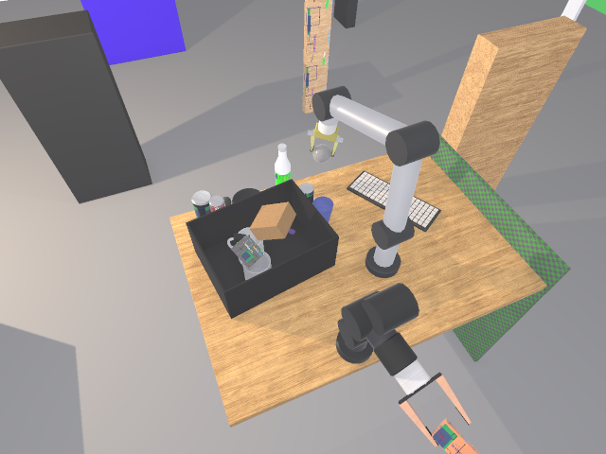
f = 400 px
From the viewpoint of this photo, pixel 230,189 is 8.6 ft away.
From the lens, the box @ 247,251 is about 4.2 ft away.
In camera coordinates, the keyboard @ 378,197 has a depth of 5.2 ft.
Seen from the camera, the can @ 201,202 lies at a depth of 4.7 ft.
